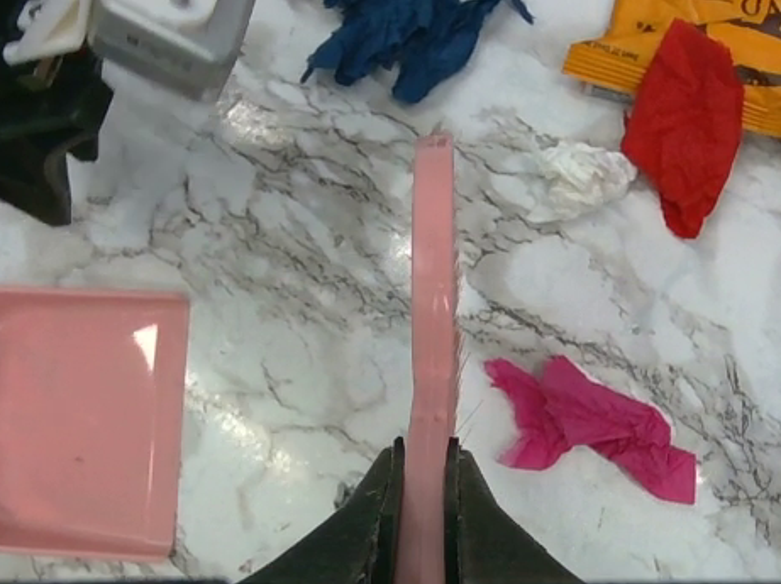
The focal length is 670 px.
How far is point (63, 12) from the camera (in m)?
0.200
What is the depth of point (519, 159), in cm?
35.0
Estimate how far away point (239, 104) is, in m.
0.362
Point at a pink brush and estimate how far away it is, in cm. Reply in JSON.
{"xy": [439, 422], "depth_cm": 15.0}
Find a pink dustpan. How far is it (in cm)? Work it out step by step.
Position in the image: (48, 405)
Opposite edges: (37, 552), (53, 290)
Size in pixels = √((53 - 37)² + (552 - 290)²) = 262 px
Real size ≈ 14.2 cm
Distance = focal length × real size / size in pixels = 670 × 14.2 / 262 = 36.3 cm
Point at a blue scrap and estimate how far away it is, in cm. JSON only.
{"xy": [405, 17], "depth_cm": 33.0}
